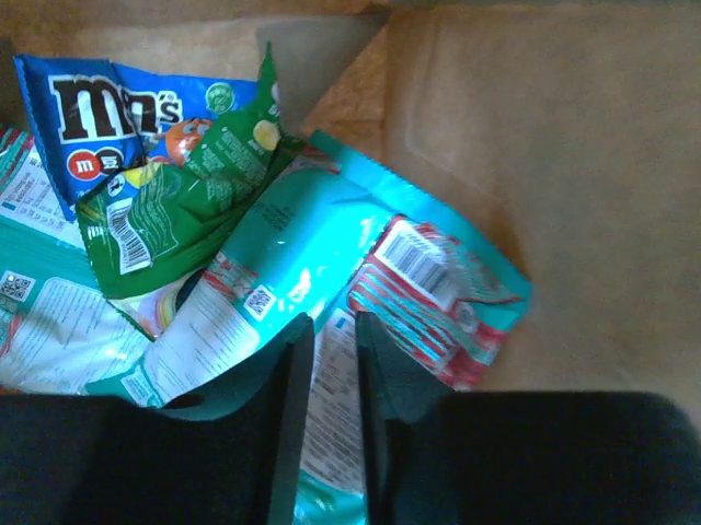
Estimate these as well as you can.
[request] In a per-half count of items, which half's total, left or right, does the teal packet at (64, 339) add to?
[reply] left
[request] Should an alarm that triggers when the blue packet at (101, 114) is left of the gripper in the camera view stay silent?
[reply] no
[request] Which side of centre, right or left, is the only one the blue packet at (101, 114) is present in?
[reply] left
